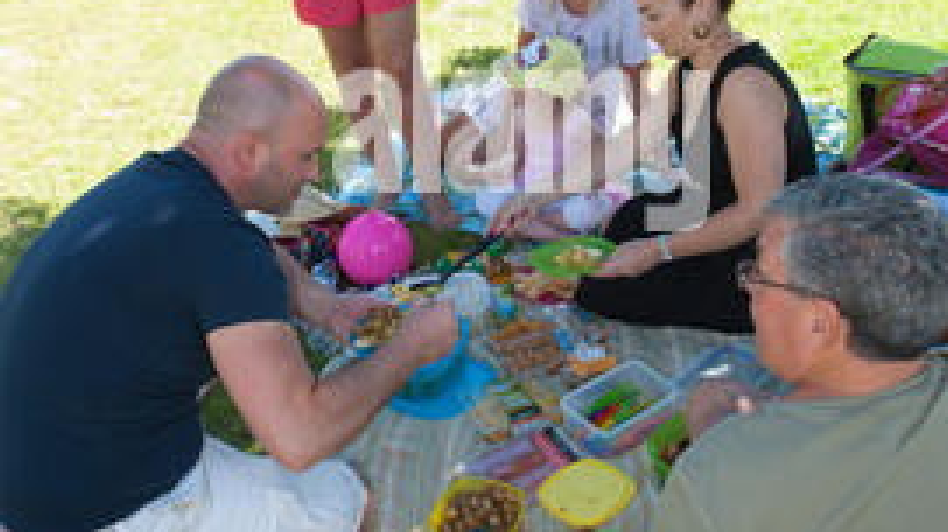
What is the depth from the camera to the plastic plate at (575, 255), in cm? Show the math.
Edges: (531, 255), (610, 252)
Real size across the view ≈ 32.1 cm
Apparent size = √((610 - 531)² + (255 - 252)²) = 79 px
Focal length ≈ 970 px
Depth = focal length × real size / apparent size = 970 × 32.1 / 79 = 394.1 cm
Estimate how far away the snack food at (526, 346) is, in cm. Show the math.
Edges: (489, 346), (561, 346)
Real size across the view ≈ 27.3 cm
Apparent size = 561 - 489 = 72 px
Depth = focal length × real size / apparent size = 970 × 27.3 / 72 = 367.8 cm
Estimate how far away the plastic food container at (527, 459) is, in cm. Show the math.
Edges: (480, 477), (549, 424)
Real size across the view ≈ 28.9 cm
Apparent size = √((549 - 480)² + (477 - 424)²) = 87 px
Depth = focal length × real size / apparent size = 970 × 28.9 / 87 = 322.2 cm
